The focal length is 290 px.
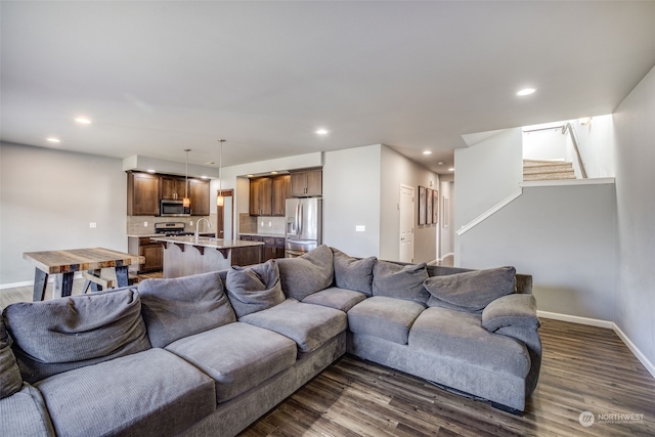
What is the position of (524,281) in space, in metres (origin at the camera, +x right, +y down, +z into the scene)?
(1.86, 0.60, 2.72)

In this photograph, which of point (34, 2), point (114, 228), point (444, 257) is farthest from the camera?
point (444, 257)

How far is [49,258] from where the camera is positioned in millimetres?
3219

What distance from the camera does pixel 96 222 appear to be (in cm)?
614

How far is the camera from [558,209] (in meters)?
3.79

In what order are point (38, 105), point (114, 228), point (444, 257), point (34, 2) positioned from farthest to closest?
point (444, 257) → point (114, 228) → point (38, 105) → point (34, 2)

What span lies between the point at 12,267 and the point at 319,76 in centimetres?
649

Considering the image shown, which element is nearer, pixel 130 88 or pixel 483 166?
pixel 130 88

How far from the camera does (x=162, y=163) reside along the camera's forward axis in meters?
6.55

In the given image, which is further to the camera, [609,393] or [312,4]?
[609,393]

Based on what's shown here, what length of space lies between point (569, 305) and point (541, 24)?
136 inches

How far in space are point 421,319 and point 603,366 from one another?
5.75ft

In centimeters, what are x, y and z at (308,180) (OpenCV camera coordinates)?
(-40, -81, 612)

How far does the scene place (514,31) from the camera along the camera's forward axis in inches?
77.9

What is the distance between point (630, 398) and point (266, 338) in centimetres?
274

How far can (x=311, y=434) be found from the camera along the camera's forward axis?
1764mm

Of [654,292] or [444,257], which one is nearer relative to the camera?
[654,292]

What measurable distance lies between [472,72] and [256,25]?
186cm

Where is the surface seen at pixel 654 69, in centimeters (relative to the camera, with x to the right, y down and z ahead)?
(281, -128, 247)

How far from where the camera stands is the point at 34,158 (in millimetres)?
5359

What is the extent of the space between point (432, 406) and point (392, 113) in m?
3.05

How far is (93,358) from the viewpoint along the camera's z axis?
163 cm

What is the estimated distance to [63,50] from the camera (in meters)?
2.22
